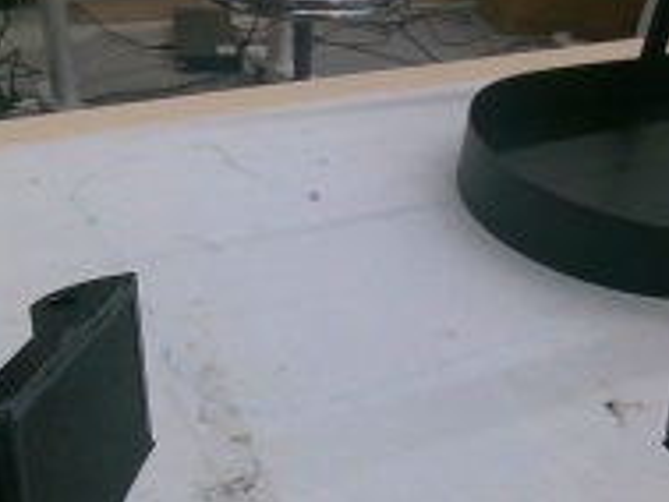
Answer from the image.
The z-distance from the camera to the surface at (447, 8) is 287 cm.
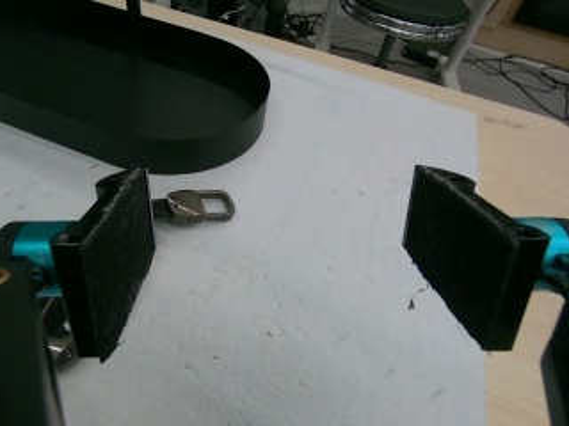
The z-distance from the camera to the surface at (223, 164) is 27 cm.
